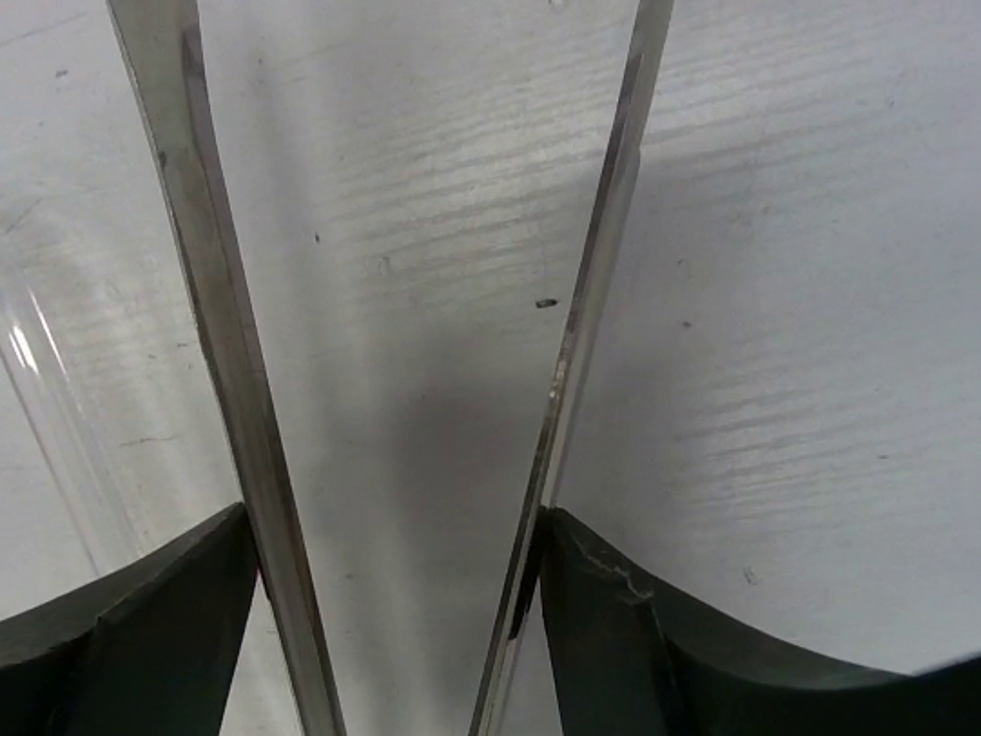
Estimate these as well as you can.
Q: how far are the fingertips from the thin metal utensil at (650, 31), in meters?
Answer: 0.106 meters
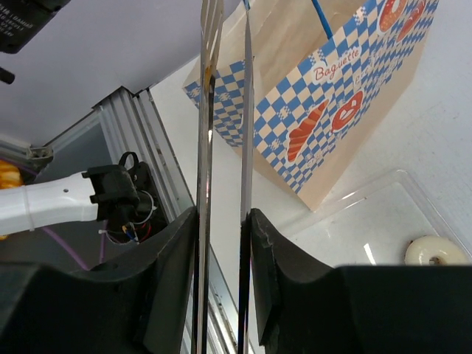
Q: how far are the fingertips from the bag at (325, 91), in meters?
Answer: 0.183 meters
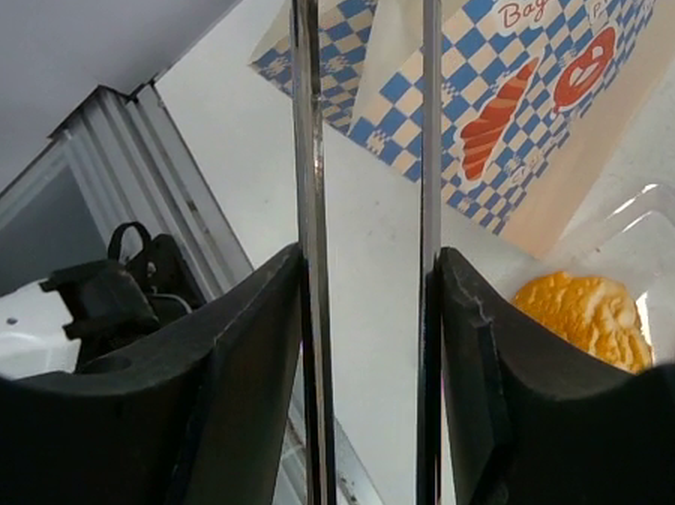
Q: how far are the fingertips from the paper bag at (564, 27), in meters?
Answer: 0.189 meters
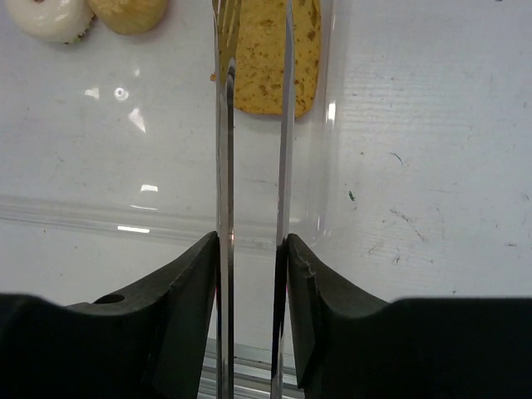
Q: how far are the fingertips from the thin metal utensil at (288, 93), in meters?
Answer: 0.126 meters
